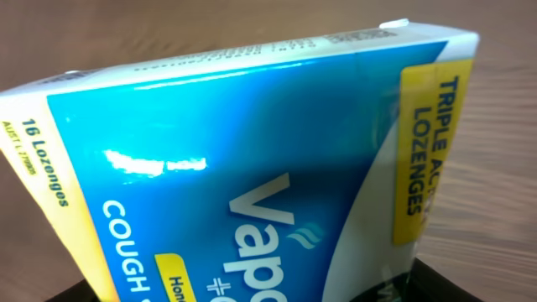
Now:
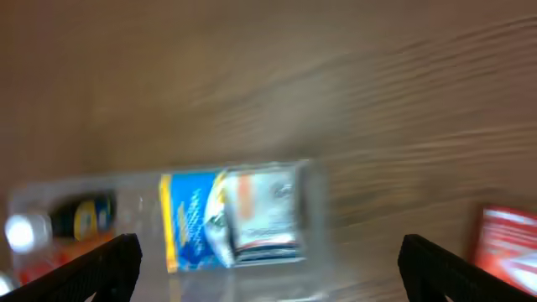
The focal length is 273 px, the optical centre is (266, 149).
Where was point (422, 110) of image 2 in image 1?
out of view
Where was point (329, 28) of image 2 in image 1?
[482, 27]
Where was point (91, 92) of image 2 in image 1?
[220, 26]
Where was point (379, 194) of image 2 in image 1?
[470, 219]
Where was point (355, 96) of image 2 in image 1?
[483, 108]
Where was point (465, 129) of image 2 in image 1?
out of view
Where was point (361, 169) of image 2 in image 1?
[459, 186]
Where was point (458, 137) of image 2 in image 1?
out of view
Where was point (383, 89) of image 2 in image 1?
[522, 110]
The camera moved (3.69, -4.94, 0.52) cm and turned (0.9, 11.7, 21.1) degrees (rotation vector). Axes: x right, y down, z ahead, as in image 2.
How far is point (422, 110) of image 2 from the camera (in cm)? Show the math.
In image 1: out of view, so can't triangulate
Depth ≈ 33.9 cm
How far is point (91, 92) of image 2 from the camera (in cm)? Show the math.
In image 1: (220, 26)
Lens distortion: small
Corrected for the turn = (220, 26) rotated by (-0.9, -11.7, -21.1) degrees = (117, 59)
Disparity in y = 59 − 92 = -33 px
Pixels from centre = 59 − 149 = -90 px
Depth = (focal length × move down − pixels from centre × move ahead) / disparity = (273 × (-4.94) − (-90) × 0.52) / (-33) = (-1348.62 − (-46.8)) / (-33) = -1301.82 / (-33) = 39.4 cm
